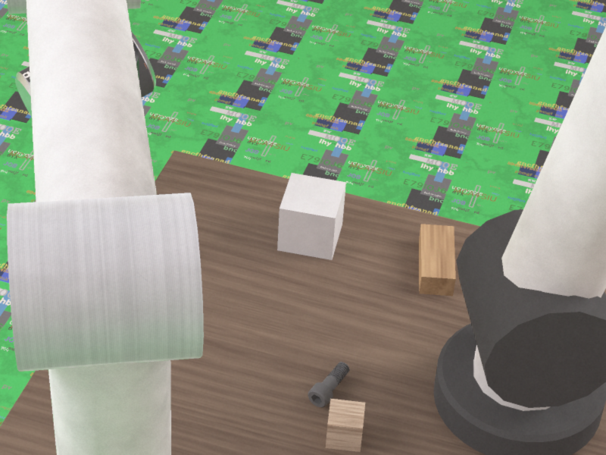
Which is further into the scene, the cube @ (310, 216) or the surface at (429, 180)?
The surface at (429, 180).

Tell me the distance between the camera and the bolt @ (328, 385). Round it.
~4 ft.

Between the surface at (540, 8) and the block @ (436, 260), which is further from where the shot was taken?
The surface at (540, 8).

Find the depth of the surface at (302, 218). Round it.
~5 ft.

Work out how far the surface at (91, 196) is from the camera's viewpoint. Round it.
~3 ft.

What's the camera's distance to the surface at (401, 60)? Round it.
~10 ft.

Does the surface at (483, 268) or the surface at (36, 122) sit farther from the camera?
The surface at (483, 268).

